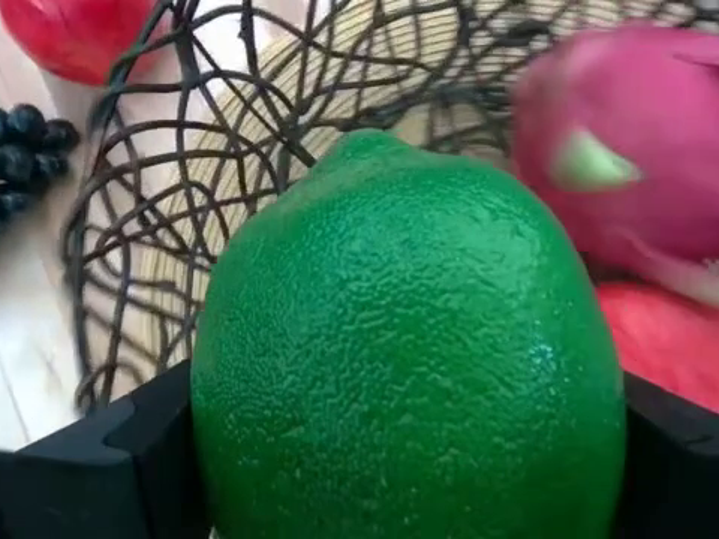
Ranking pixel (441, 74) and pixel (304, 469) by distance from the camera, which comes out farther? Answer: pixel (441, 74)
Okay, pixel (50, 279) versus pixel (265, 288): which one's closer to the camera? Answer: pixel (265, 288)
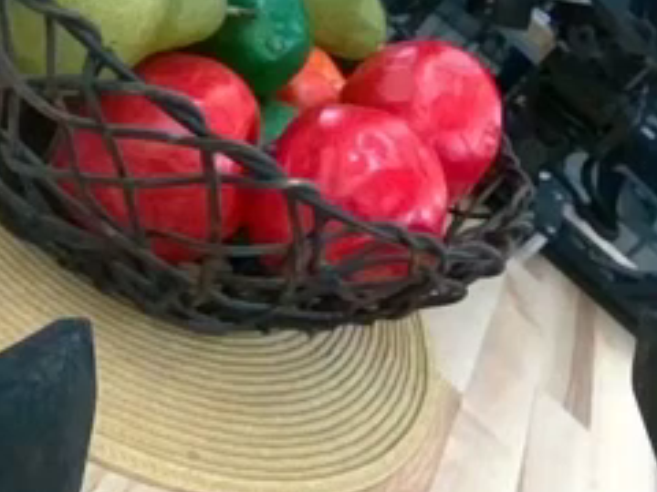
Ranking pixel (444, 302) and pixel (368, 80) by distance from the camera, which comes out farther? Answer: pixel (368, 80)
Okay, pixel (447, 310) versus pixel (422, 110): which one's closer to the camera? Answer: pixel (422, 110)
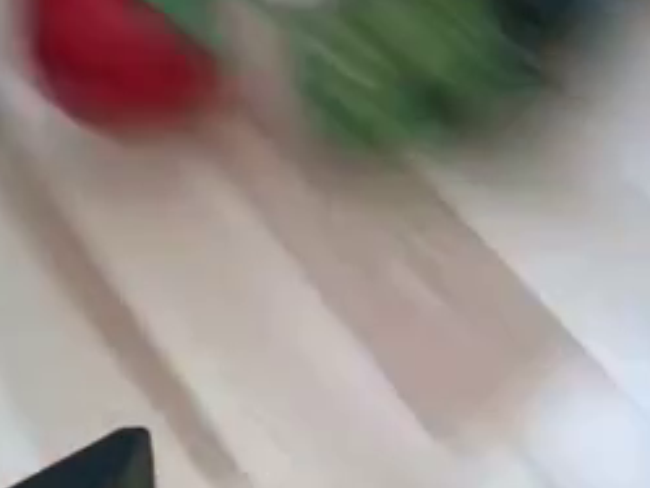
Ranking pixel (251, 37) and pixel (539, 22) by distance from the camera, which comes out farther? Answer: pixel (251, 37)
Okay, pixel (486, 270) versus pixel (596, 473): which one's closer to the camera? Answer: pixel (596, 473)
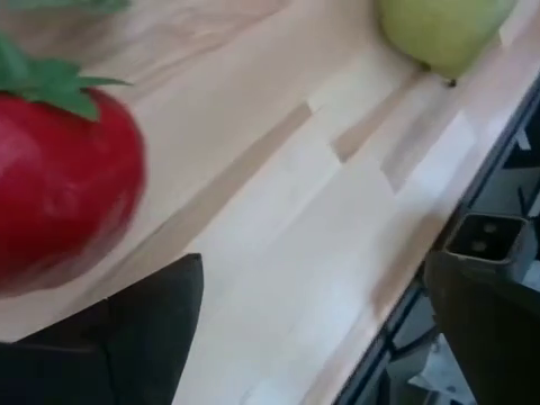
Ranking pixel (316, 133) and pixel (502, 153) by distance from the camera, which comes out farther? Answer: pixel (502, 153)
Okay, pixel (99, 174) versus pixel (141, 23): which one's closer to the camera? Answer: pixel (99, 174)
